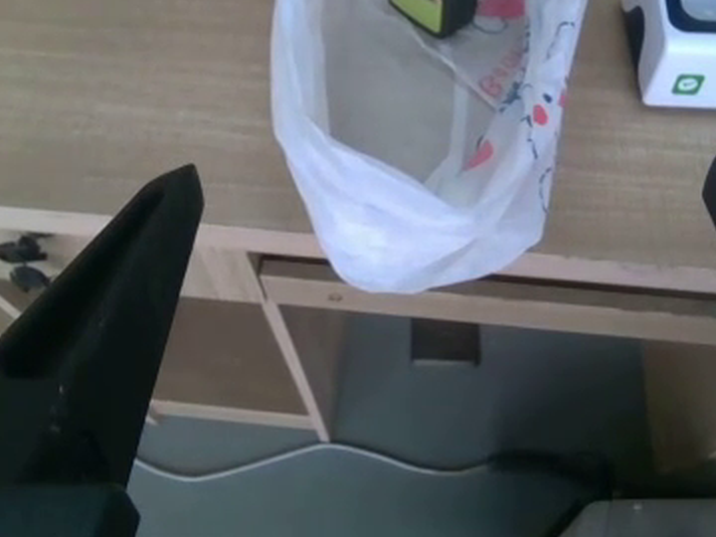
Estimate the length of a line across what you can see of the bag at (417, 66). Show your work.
Physical size ≈ 15.9 cm
Edge pixels: (273, 66), (569, 66)
Size in pixels = 569 - 273 = 296 px
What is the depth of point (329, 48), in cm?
46.1
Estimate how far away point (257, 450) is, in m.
1.00
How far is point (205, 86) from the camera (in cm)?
45.6
